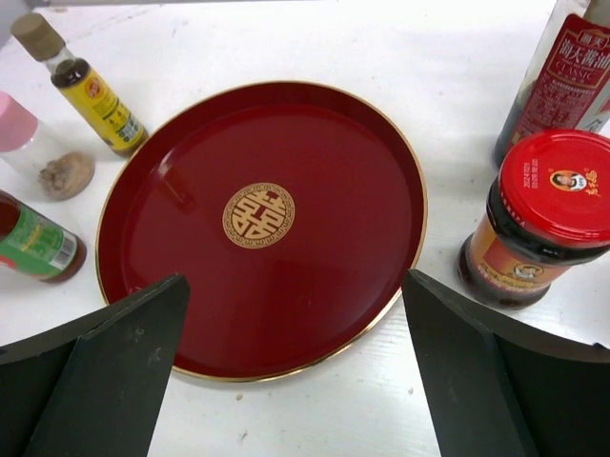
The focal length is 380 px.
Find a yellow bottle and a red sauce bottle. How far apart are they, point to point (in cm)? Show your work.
Yellow bottle: at (79, 83), depth ≈ 33.7 cm
Red sauce bottle: at (39, 248), depth ≈ 31.8 cm
Offset across the image ≈ 15.1 cm
Depth offset = 33.7 − 31.8 = 1.9 cm
Distance = √(offset across the image² + depth offset²) = √(15.1² + 1.9²) = 15.2 cm
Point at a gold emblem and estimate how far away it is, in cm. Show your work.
Position in the image: (259, 213)
Edges: (223, 216), (294, 216)
Apparent size = 294 − 223 = 71 px
Real size ≈ 6.9 cm
Depth = focal length × real size ÷ apparent size = 380 × 6.9 ÷ 71 = 36.9 cm
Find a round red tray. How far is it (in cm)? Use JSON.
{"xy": [278, 192], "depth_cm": 36.4}
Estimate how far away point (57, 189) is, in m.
0.397
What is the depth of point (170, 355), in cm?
12.8
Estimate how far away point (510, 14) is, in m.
0.427
